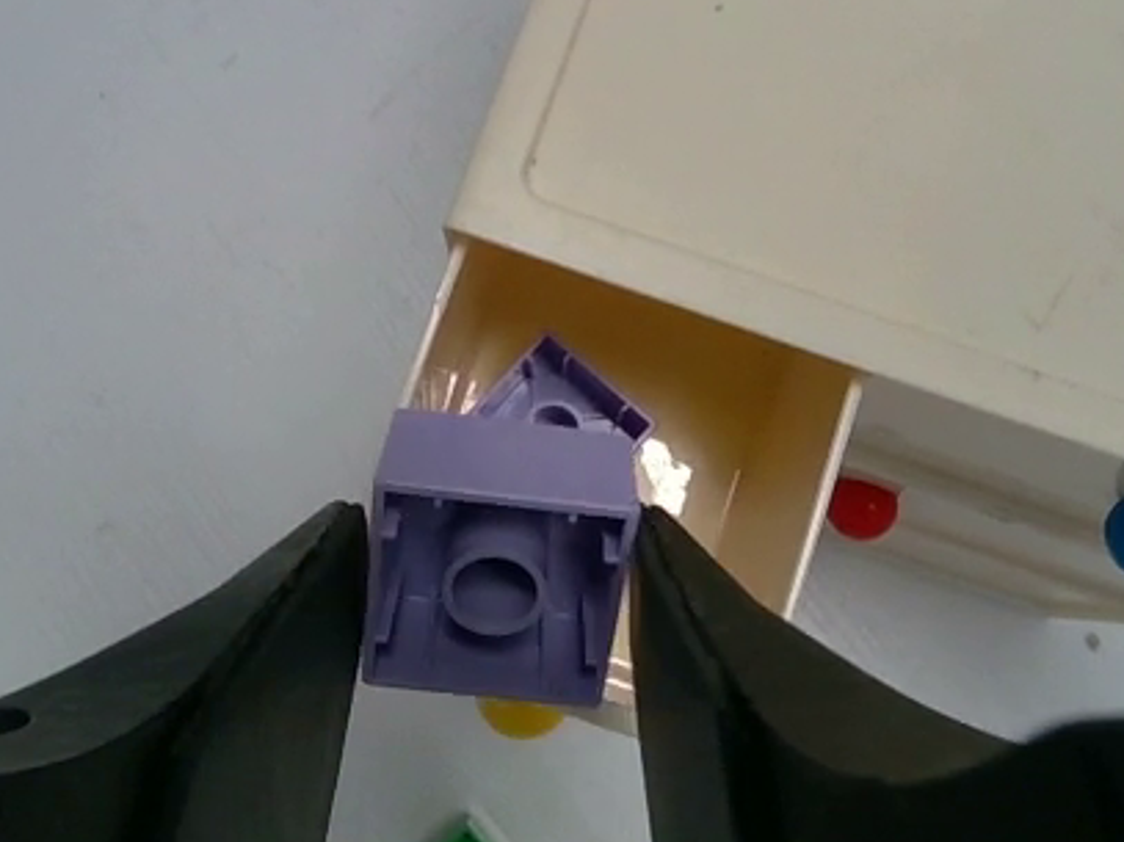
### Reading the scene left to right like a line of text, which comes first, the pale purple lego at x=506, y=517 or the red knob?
The pale purple lego

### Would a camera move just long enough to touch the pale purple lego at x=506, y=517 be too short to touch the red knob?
Yes

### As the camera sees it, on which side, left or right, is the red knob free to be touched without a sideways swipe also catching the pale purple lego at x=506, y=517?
Right

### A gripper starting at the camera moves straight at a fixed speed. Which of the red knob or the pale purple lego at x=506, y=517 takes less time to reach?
The pale purple lego

